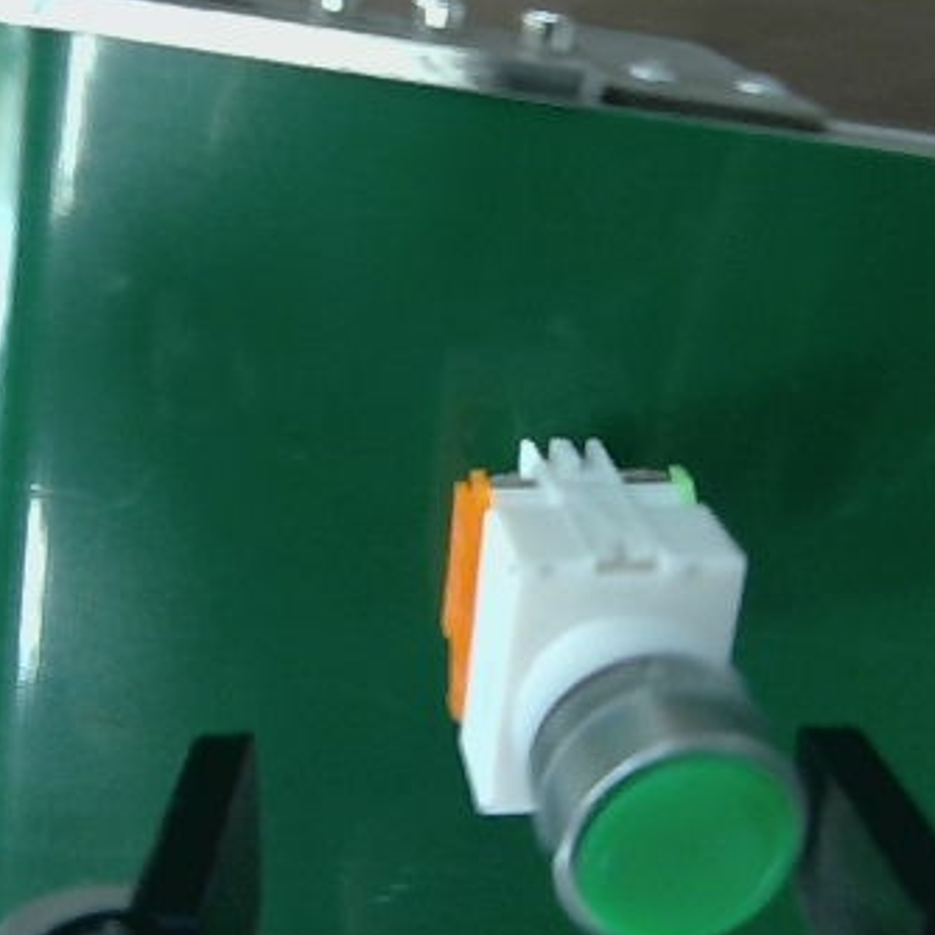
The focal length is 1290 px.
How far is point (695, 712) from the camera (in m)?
0.150
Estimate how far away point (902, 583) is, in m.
0.202
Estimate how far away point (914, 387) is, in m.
0.191
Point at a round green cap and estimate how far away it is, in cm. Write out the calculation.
Location: (681, 855)
Opposite edges: (590, 913), (784, 785)
Apparent size = √((784 - 590)² + (913 - 785)²) = 232 px
Real size ≈ 2.7 cm
Distance = focal length × real size / apparent size = 1290 × 2.7 / 232 = 15.0 cm
